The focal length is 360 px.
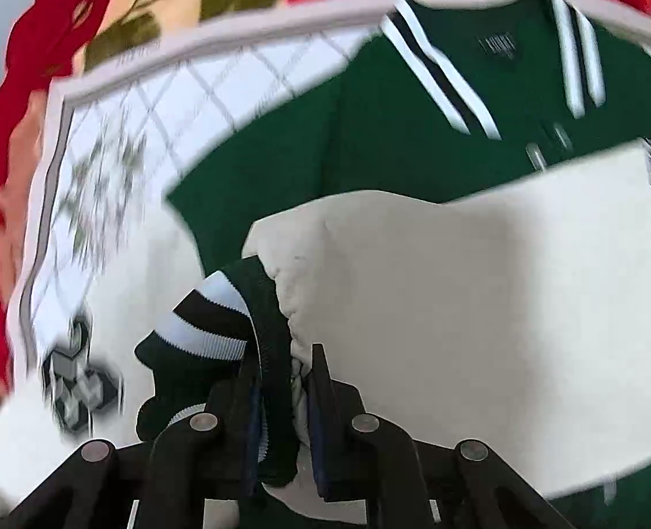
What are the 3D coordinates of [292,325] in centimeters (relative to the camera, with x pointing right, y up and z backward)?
(-1.0, -1.9, -10.7)

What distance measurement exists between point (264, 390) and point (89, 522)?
0.060m

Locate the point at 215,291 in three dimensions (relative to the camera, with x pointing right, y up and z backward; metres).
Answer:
(-0.033, -0.008, -0.104)

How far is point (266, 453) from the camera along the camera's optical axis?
0.094m

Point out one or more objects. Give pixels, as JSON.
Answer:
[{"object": "green varsity jacket", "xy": [505, 124]}]

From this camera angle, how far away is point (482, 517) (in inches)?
1.85

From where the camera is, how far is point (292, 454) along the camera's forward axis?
96 mm

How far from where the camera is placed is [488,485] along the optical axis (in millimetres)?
55

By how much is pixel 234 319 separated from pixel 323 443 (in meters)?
0.047

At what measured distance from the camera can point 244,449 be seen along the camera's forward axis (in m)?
0.066

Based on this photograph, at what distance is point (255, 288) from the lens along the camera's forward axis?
10.7cm

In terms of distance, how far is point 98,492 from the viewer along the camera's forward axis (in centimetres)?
4.5

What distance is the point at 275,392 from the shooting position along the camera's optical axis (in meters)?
0.095

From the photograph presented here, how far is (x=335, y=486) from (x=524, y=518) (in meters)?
0.039
